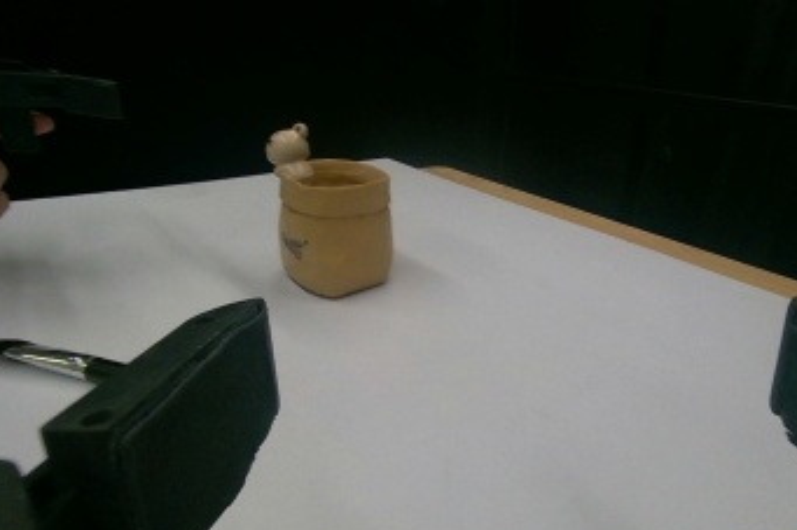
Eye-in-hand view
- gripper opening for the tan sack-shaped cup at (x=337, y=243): 2.8 inches
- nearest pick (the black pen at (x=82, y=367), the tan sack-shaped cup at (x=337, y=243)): The black pen
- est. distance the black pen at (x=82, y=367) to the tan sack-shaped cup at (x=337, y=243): 5.8 inches
